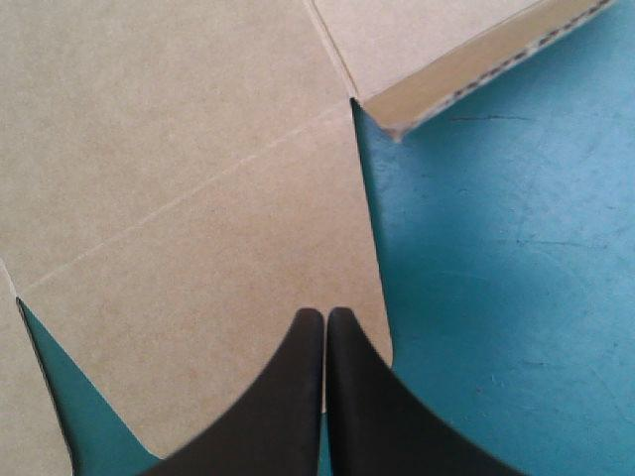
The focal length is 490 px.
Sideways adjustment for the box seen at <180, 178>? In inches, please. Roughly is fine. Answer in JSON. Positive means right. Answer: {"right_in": -2}
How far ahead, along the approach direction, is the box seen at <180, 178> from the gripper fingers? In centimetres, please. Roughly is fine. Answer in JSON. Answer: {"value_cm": 8}
